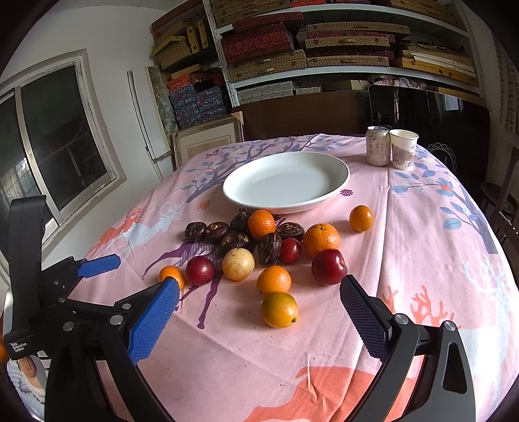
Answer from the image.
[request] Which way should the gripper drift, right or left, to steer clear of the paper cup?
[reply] left
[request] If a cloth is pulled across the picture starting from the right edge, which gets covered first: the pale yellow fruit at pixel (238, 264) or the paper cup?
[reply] the paper cup
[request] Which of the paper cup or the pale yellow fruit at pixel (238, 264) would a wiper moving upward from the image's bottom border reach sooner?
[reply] the pale yellow fruit
